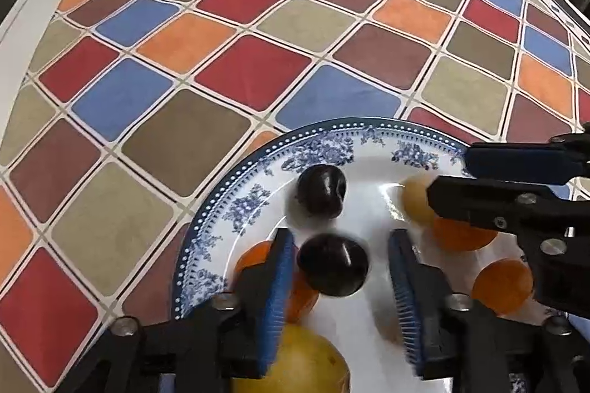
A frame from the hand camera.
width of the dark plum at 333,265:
2.5 cm
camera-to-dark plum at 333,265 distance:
10.9 cm
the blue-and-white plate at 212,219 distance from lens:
16.8 cm
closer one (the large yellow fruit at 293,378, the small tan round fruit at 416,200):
the large yellow fruit
